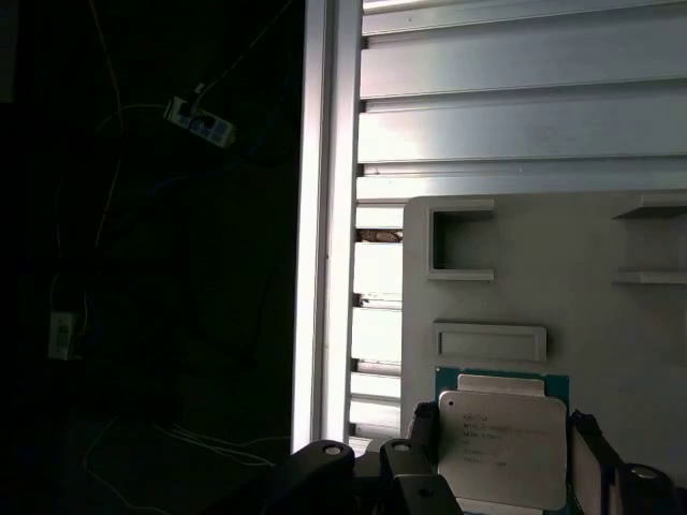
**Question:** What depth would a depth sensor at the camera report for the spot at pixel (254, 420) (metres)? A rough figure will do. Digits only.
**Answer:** 1.19

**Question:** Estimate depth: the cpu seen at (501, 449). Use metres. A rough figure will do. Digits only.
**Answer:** 0.14

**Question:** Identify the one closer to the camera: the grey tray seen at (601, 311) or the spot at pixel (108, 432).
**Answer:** grey tray seen at (601, 311)

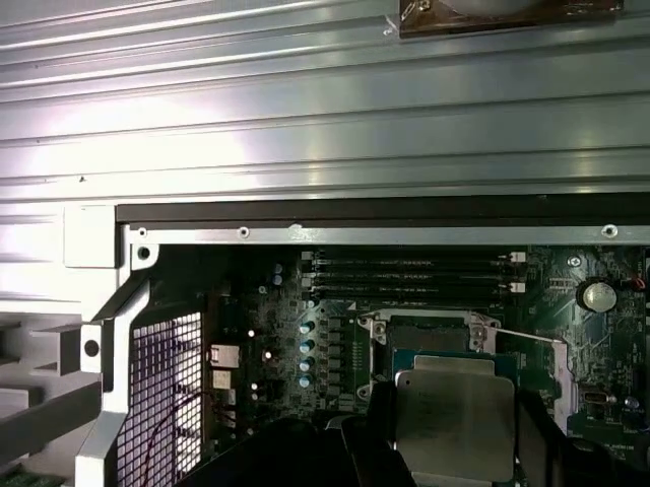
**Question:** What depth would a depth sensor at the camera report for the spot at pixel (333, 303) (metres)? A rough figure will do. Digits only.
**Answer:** 0.30

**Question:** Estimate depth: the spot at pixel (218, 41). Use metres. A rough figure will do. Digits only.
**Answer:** 0.35

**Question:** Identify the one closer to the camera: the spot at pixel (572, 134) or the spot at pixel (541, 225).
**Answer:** spot at pixel (541, 225)

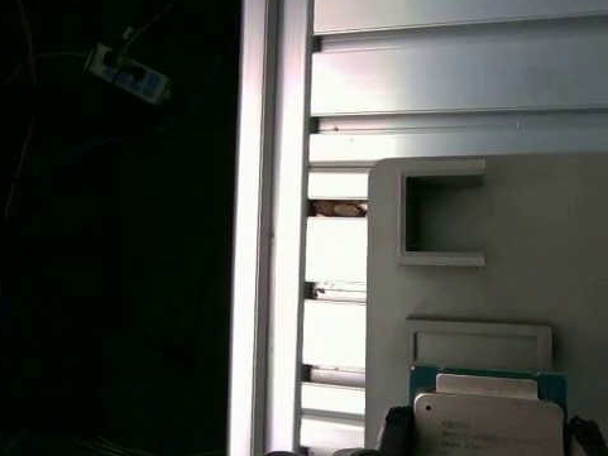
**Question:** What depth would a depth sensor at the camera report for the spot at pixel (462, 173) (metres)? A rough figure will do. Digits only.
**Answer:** 0.19

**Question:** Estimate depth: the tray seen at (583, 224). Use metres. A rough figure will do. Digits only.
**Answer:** 0.20

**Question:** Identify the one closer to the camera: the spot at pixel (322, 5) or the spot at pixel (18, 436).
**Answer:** spot at pixel (322, 5)

